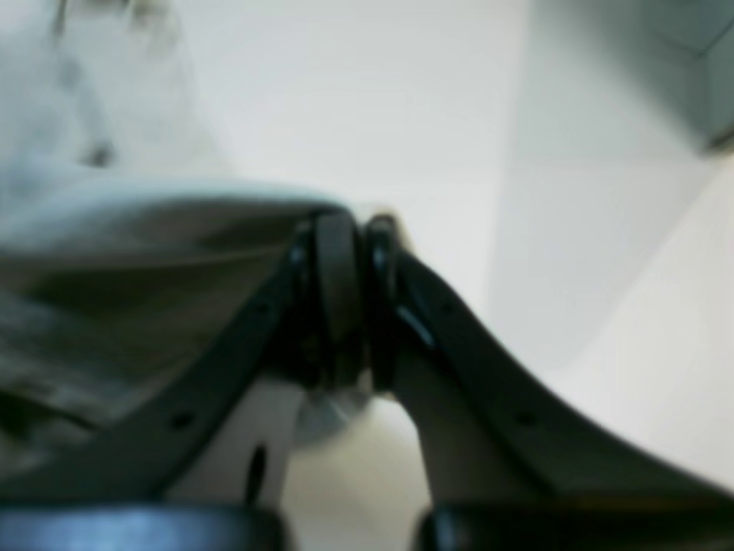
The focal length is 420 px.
> Less than 150 millimeters between the lens and the spot at pixel column 732, row 142? Yes or no?
no
> What's the camera's distance to the spot at pixel column 532, row 68? Report lengths in millimetres.
Estimated at 351 millimeters.
> From this vantage point, how far off is the spot at pixel column 479, row 102? Report lengths in millimetres.
It's about 330 millimeters away.
> does the camera sit more than 20 millimeters from the spot at pixel column 581, row 451
Yes or no?
yes
> Could you check which is nearer to the camera, the spot at pixel column 338, row 194 or the spot at pixel column 514, row 397?
I'd say the spot at pixel column 514, row 397.
> What distance is the spot at pixel column 202, row 527 from the camera at? Report lengths in millimetres.
It's 37 millimeters away.
> How far is the spot at pixel column 479, row 102 away from the spot at pixel column 514, row 397? Report lengths in millimetres.
It comes to 316 millimeters.
